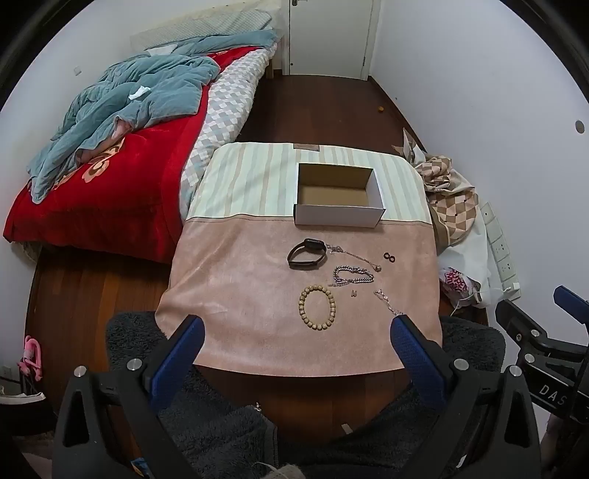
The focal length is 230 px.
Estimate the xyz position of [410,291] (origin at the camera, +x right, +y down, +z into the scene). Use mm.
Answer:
(236, 85, 417)

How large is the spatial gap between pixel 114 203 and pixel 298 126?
1.281 meters

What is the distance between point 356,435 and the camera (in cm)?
29.0

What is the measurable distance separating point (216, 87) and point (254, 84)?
279mm

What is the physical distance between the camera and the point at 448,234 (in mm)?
750

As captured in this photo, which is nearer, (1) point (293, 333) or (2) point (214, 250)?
(1) point (293, 333)

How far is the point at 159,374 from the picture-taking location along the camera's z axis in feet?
0.207

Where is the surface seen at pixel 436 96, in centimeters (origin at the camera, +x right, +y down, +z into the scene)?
(86.9, -95.1, 95.4)

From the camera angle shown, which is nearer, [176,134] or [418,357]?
[418,357]

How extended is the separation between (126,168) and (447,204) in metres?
1.223

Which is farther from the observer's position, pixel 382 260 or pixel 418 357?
pixel 382 260

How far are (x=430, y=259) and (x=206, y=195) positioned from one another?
0.553 metres

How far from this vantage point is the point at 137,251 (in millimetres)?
651

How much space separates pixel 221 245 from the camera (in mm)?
451

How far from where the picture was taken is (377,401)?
0.673m

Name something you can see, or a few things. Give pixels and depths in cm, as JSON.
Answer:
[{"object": "table", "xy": [228, 294], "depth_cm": 40.7}]

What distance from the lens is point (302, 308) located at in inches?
15.66

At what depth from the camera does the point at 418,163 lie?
94.7cm
